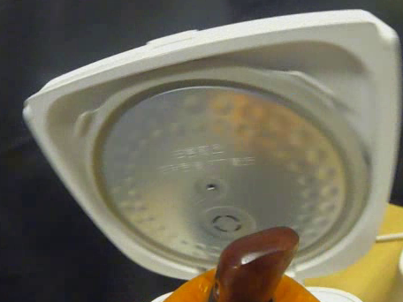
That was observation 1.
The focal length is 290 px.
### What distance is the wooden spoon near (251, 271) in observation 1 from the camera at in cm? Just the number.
8.7

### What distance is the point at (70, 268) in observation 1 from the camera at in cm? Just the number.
78.3

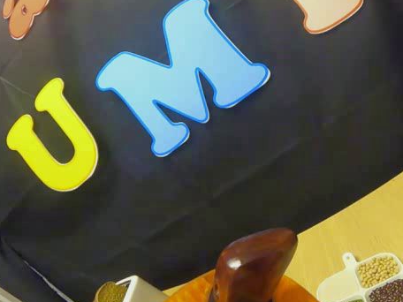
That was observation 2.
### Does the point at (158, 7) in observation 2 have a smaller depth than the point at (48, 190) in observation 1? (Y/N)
Y

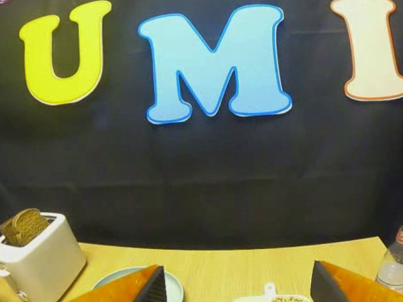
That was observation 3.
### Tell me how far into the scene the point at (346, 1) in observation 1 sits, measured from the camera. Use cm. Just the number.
42.9

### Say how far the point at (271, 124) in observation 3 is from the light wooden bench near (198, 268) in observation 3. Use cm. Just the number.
41.3

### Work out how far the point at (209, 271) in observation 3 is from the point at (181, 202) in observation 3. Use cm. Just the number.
22.2

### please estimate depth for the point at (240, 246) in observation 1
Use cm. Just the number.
9.1

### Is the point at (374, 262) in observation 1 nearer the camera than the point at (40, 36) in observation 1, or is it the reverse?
point at (374, 262) in observation 1

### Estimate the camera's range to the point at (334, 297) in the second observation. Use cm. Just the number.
37.3

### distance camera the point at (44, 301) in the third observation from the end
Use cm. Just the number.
73.0

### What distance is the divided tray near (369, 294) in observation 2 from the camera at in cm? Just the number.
32.3

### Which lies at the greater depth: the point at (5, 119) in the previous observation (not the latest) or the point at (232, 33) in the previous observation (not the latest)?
point at (5, 119) in the previous observation (not the latest)

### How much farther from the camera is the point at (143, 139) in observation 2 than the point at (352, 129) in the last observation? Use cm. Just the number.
10.8

